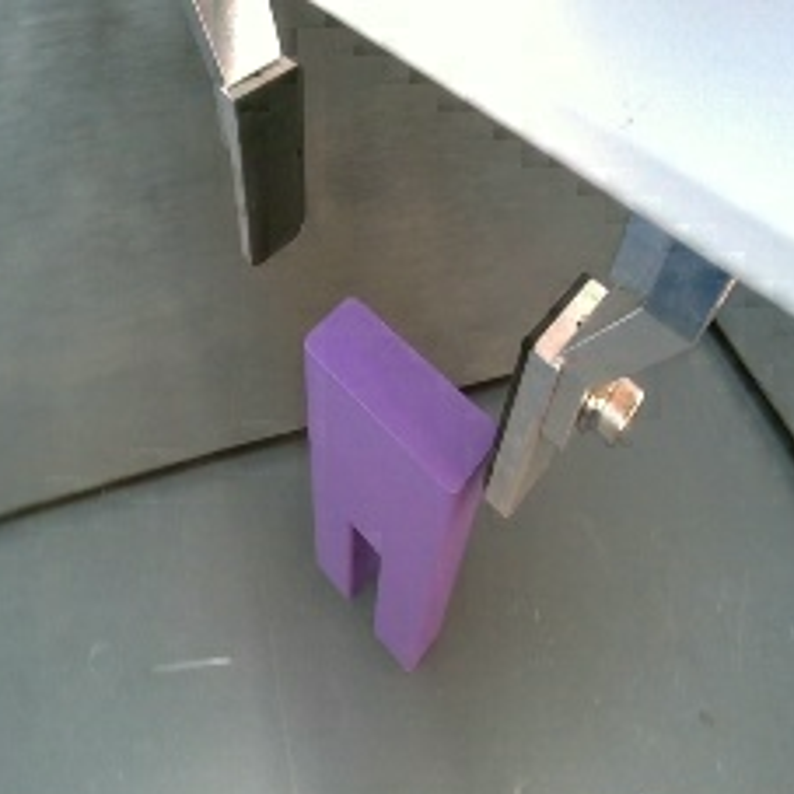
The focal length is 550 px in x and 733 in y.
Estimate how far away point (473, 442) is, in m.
0.136
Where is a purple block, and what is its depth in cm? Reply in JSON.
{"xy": [397, 456], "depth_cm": 14.1}
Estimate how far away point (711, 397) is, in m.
0.274
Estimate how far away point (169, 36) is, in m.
0.213
